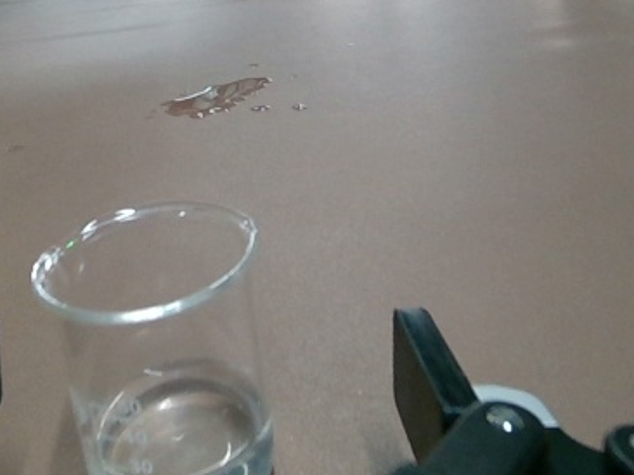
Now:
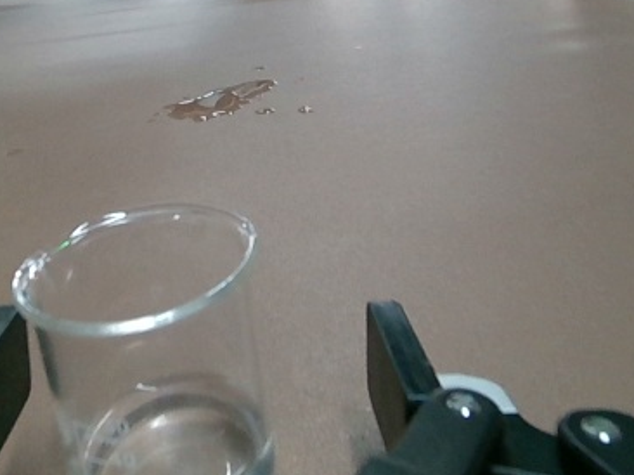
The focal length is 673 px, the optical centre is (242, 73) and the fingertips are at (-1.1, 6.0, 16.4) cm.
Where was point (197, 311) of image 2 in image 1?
[201, 301]
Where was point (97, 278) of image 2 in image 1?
[107, 271]
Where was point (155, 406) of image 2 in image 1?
[161, 390]
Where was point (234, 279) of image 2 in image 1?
[236, 273]
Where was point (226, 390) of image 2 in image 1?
[227, 375]
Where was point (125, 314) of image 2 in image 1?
[134, 304]
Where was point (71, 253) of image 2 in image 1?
[83, 248]
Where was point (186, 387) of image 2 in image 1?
[190, 372]
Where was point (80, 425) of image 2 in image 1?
[94, 405]
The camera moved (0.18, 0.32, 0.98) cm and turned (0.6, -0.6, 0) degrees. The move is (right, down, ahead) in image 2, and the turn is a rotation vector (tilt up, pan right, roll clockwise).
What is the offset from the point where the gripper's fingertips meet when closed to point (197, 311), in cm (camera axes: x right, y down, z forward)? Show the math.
Match in image 1: (201, 301)
Lens distortion: small
Without the rotation = (201, 301) rotated by (-0.6, 0.6, 0) degrees = (208, 309)
Parallax in x = 208 - 197 = 11 px
Pixels from centre = 208 - 242 = -34 px
Depth = (focal length · move right - pixels from centre · move ahead) / parallax = (673 · 0.18 - (-34) · 0.98) / 11 = (121.14 - (-33.32)) / 11 = 154.46 / 11 = 14.0 cm
Right of the camera = (x - centre x) · depth / focal length = (197 - 242) · 14.0 / 673 = -0.9 cm
Down from the camera = (y - centre y) · depth / focal length = (311 - 73) · 14.0 / 673 = 5.0 cm
Offset = (right, down, depth) - fingertips = (-0.9, 5.0, 14.0) - (-1.1, 6.0, 16.4) = (0.2, -1.0, -2.4) cm
Would the fingertips close on that exact spot? maybe
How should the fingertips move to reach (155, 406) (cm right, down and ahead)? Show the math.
Match in image 1: (161, 390)
Lens distortion: small
Without the rotation = (161, 390) rotated by (-0.6, 0.6, 0) degrees = (168, 398)
Parallax in x = 168 - 155 = 13 px
Pixels from centre = 168 - 242 = -74 px
Depth = (focal length · move right - pixels from centre · move ahead) / parallax = (673 · 0.18 - (-74) · 0.98) / 13 = (121.14 - (-72.52)) / 13 = 193.66 / 13 = 14.9 cm
Right of the camera = (x - centre x) · depth / focal length = (155 - 242) · 14.9 / 673 = -1.9 cm
Down from the camera = (y - centre y) · depth / focal length = (406 - 73) · 14.9 / 673 = 7.4 cm
Offset = (right, down, depth) - fingertips = (-1.9, 7.4, 14.9) - (-1.1, 6.0, 16.4) = (-0.8, 1.4, -1.5) cm
Would the fingertips close on that exact spot? maybe
